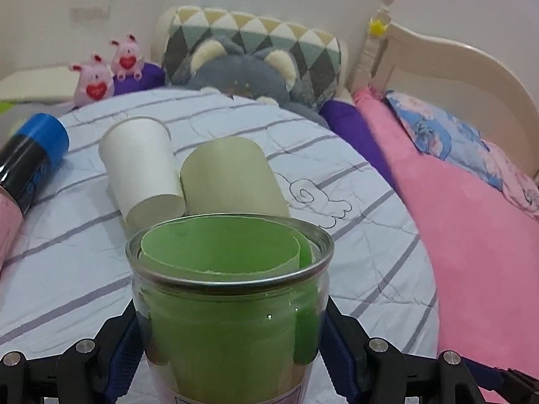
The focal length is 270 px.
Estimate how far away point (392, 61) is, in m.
0.887
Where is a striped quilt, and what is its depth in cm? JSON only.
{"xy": [67, 283], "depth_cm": 18.5}
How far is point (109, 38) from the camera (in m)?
1.017
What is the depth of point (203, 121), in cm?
36.2
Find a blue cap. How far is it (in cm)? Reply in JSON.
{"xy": [44, 136], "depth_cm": 22.3}
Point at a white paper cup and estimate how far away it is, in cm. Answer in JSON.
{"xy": [143, 173], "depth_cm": 20.4}
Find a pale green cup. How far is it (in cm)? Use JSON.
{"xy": [231, 177], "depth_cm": 19.3}
